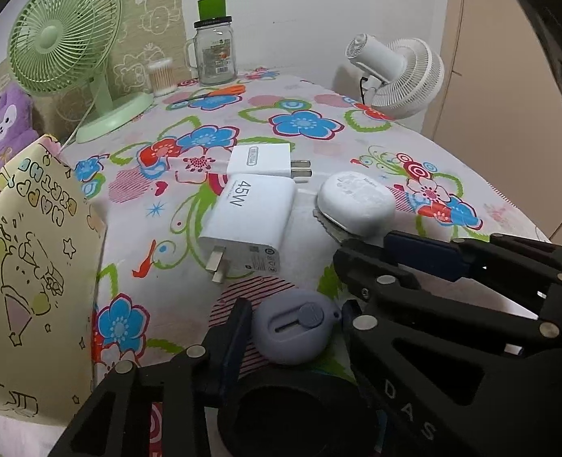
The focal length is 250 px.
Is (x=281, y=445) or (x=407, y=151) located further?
(x=407, y=151)

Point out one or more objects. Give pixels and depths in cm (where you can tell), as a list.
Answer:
- white fan (401,73): 53.8 cm
- white oval case (355,203): 15.0 cm
- smaller white charger (266,160): 17.4 cm
- grey-blue round gadget (292,333): 10.6 cm
- green fan (65,39)
- cotton swab tub (162,77): 39.8 cm

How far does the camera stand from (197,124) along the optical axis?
287 mm

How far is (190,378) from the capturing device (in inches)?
2.41

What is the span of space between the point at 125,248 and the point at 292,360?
14.1 cm

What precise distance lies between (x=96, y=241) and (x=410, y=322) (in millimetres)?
198

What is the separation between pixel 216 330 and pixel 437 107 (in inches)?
50.82

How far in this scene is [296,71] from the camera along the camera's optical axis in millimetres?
623

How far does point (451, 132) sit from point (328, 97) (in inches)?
38.30

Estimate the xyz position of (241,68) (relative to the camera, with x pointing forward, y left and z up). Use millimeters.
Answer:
(506, 99, 384)

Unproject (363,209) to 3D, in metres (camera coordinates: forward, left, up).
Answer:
(0.147, -0.050, 0.012)

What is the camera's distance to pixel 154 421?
0.084 metres

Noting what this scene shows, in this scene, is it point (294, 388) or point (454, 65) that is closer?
point (294, 388)

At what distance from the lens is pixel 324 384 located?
90 millimetres

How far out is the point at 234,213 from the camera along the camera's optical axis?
138 millimetres

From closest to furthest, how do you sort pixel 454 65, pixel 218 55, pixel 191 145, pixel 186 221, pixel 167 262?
pixel 167 262, pixel 186 221, pixel 191 145, pixel 218 55, pixel 454 65

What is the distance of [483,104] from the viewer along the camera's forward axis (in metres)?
0.703

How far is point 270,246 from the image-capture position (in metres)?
0.123
